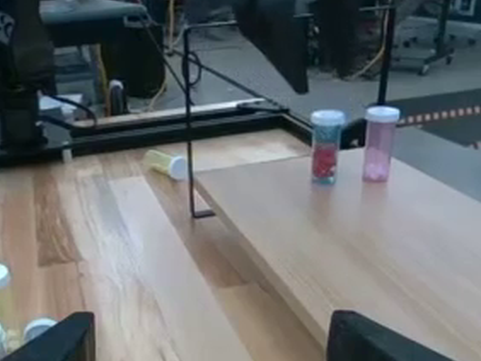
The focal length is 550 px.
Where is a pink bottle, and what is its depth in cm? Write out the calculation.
Pixel: (382, 116)
Opposite edges: (379, 182), (384, 107)
Span in pixels = √((384 − 379)² + (182 − 107)²) = 75 px
Actual span ≈ 6.5 cm
Depth = focal length × actual span / span in pixels = 550 × 6.5 / 75 = 47.7 cm
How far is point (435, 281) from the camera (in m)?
0.34
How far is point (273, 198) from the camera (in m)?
0.47
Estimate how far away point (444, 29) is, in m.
4.86
